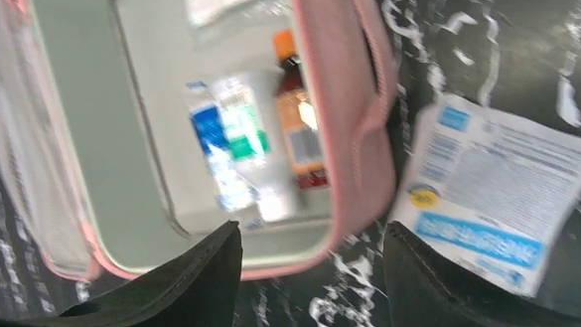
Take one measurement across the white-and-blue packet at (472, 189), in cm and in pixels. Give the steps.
Actual size ≈ 9.2 cm
Edges: (407, 166), (565, 222)
Apparent size = sqrt((565 - 407)^2 + (222 - 166)^2) = 168 px
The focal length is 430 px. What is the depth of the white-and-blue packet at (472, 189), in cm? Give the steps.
Depth = focal length * actual size / apparent size = 430 * 9.2 / 168 = 23.5 cm
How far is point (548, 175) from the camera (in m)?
0.235
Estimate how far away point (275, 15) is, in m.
0.304
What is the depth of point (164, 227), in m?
0.380
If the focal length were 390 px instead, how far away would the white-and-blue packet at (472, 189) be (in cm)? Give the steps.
Depth = focal length * actual size / apparent size = 390 * 9.2 / 168 = 21.4 cm
